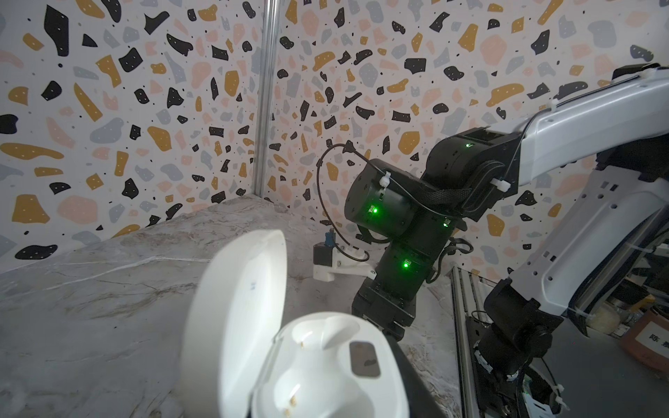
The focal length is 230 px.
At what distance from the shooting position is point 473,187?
0.230 meters

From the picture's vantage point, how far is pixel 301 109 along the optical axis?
2.528ft

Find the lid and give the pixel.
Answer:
[239,307]

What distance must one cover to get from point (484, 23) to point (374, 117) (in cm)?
31.3

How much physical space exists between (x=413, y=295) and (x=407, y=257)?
0.046 metres

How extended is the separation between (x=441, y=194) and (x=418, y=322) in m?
0.336

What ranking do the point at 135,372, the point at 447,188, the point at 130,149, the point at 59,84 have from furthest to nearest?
the point at 130,149 → the point at 59,84 → the point at 135,372 → the point at 447,188

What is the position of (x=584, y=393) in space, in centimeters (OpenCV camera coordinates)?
(45.8, 28.8, 41.7)

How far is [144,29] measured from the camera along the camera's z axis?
45.0 centimetres

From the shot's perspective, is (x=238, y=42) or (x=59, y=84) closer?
(x=59, y=84)

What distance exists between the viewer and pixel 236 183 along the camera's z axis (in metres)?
0.818

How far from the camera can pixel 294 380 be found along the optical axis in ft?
0.209

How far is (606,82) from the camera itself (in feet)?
1.650

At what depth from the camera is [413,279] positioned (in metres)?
0.273

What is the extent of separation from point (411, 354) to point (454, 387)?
2.91 inches

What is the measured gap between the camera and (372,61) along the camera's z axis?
0.658m

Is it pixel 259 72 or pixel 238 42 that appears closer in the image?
pixel 238 42

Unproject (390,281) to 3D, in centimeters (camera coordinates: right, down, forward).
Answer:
(7.2, 6.8, 28.0)
